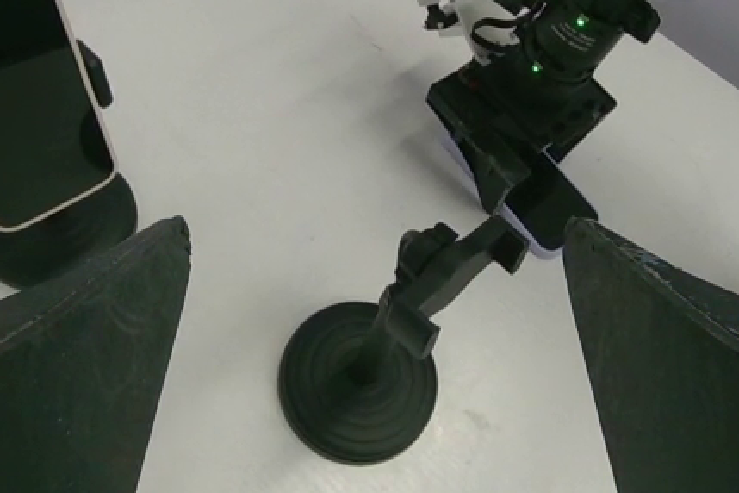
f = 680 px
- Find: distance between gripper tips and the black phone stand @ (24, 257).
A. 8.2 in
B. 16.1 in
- B
